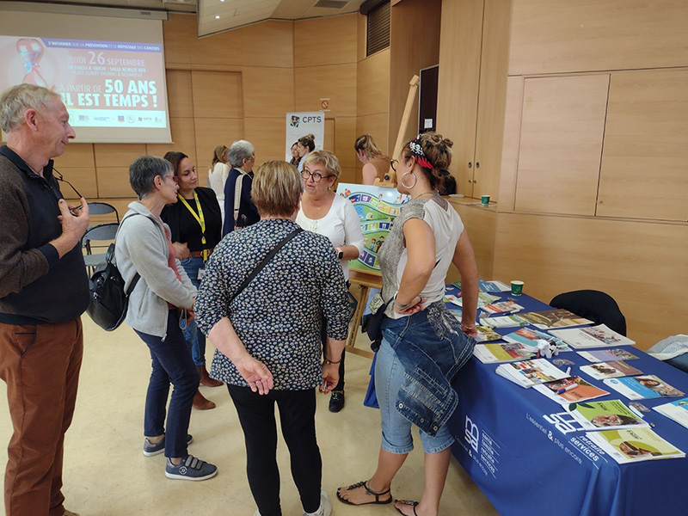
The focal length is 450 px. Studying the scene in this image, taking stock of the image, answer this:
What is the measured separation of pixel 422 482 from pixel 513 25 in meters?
3.42

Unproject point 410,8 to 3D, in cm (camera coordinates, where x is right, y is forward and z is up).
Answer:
(89, 604, 335)

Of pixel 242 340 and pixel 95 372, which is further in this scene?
pixel 95 372

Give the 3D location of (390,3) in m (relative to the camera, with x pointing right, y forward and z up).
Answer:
(0.67, 6.57, 3.72)

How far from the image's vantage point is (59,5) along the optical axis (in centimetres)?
746

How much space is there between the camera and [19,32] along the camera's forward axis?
24.3 feet

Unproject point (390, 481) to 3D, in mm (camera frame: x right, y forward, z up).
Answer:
(215, 2107, -1045)

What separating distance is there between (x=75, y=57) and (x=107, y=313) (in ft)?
24.7

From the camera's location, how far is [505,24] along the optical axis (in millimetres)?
3926

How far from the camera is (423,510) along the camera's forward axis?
2.00 metres

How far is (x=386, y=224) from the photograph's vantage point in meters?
3.40

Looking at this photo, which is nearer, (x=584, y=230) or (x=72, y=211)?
(x=72, y=211)

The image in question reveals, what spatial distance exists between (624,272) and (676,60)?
1567 millimetres

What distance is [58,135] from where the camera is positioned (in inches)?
65.5

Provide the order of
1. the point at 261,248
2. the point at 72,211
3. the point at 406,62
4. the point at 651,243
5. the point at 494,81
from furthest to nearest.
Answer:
the point at 406,62 → the point at 494,81 → the point at 651,243 → the point at 72,211 → the point at 261,248

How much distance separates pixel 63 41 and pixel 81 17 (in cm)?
51

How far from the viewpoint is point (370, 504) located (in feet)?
7.05

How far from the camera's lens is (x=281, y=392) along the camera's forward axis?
1637mm

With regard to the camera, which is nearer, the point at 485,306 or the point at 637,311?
the point at 485,306

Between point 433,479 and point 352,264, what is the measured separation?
5.65 feet

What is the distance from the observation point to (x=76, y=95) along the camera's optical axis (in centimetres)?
782

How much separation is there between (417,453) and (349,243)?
4.20ft

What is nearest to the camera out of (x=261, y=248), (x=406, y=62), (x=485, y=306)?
(x=261, y=248)
